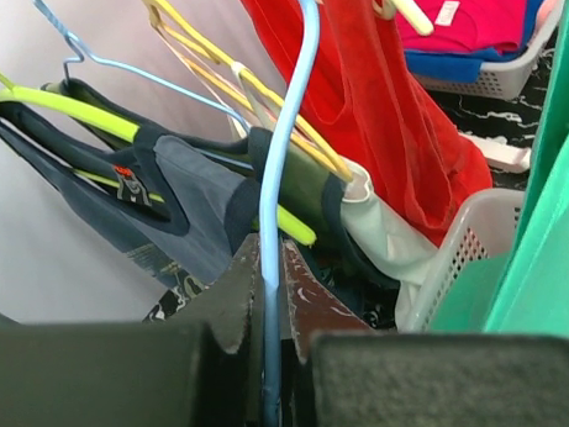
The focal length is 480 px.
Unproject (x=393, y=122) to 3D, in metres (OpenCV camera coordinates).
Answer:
(0.095, -0.079, 0.416)

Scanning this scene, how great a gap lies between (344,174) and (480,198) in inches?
12.12

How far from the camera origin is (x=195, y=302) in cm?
9.5

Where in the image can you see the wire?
(280, 133)

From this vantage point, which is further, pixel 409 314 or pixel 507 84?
pixel 507 84

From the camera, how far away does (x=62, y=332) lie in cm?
3.5

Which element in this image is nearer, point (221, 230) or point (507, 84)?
point (221, 230)

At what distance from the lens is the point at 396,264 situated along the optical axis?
50.3 cm

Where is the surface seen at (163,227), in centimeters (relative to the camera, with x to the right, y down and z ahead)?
(-10.8, 1.2, 42.9)

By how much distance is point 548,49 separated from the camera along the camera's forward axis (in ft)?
2.467

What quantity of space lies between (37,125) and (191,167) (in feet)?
0.766

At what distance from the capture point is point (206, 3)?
2.279 feet

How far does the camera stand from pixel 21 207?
612 millimetres

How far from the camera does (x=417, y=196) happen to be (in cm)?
50.0

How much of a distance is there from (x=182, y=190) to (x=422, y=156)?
10.24 inches

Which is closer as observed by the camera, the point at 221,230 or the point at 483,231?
the point at 221,230

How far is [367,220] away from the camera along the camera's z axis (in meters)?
0.432

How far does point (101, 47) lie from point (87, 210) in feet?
0.787
